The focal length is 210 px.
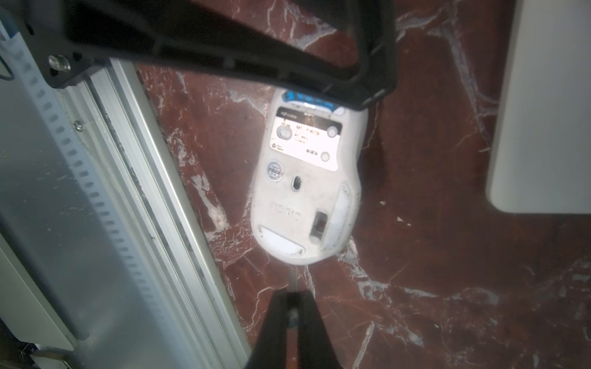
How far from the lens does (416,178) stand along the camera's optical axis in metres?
0.127

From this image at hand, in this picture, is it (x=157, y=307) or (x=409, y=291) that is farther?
(x=157, y=307)

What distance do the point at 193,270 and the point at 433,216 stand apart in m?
0.227

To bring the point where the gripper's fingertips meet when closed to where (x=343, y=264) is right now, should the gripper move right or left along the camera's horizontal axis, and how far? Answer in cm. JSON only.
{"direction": "right", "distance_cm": 4.2}

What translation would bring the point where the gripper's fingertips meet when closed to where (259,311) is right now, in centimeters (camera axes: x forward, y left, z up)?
(11.9, 3.3, -7.5)

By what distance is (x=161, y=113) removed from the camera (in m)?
0.171

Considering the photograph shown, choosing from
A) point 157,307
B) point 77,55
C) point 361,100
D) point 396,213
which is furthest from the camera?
point 157,307

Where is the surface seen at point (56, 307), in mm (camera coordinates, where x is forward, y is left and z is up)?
(359, 407, -204)

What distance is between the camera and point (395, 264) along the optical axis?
0.150 metres

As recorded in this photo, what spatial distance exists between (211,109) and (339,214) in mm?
117

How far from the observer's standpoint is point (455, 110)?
11.1cm

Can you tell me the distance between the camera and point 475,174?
0.118 metres

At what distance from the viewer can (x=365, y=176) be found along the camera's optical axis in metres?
0.137

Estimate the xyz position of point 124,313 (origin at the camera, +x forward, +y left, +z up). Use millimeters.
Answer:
(297, 238, -176)

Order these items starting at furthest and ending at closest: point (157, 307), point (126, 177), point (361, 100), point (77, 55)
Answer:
point (157, 307)
point (126, 177)
point (77, 55)
point (361, 100)

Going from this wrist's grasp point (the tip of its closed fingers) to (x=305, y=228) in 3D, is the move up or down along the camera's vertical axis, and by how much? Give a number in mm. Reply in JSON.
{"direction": "up", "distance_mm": 26}

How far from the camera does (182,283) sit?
0.779 ft

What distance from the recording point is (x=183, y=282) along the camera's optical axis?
237mm

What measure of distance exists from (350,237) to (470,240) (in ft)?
0.238

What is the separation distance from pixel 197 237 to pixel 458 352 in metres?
0.236

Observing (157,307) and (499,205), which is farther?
(157,307)

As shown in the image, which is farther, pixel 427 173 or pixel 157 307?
pixel 157 307

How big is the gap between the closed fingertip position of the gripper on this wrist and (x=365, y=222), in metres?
0.078

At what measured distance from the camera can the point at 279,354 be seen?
0.061m

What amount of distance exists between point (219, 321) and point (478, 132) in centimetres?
28.5

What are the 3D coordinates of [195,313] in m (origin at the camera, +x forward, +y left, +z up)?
(0.249, 0.114, -0.147)

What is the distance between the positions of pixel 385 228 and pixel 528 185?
0.238 ft
